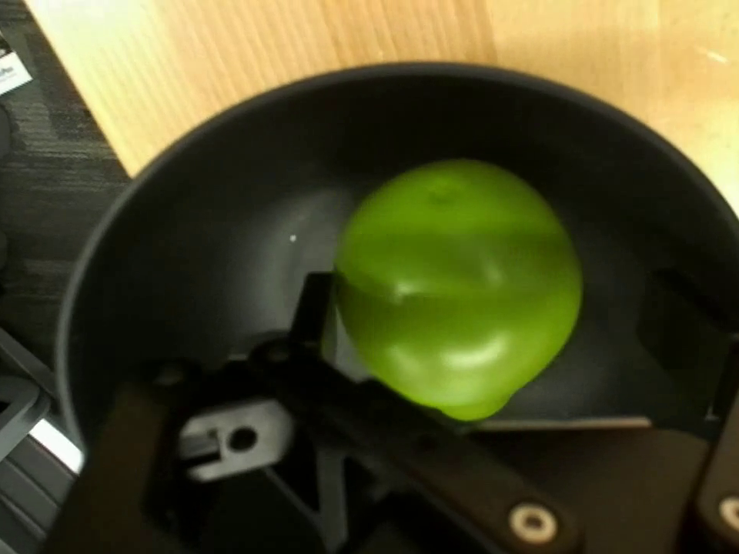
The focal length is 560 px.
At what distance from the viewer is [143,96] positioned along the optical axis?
17.7cm

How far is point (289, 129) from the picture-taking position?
0.452 feet

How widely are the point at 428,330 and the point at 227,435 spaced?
0.187ft

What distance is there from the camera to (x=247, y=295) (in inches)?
7.50

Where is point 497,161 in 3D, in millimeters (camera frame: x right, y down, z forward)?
(37, -34, 161)

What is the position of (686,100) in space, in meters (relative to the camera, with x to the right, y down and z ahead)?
(0.092, -0.051, 0.157)

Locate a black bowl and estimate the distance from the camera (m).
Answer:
(184, 245), 0.163 m

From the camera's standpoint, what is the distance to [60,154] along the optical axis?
1161 mm

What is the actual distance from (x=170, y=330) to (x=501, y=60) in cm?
12.6

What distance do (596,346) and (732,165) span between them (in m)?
0.070

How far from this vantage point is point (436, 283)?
142 mm

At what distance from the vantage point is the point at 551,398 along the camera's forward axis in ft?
0.647

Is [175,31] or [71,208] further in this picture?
[71,208]

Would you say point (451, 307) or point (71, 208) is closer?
point (451, 307)

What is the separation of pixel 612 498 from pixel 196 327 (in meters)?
0.137

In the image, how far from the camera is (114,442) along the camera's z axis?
0.093 m

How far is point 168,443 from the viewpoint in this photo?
9.4cm

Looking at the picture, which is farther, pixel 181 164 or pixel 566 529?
pixel 181 164
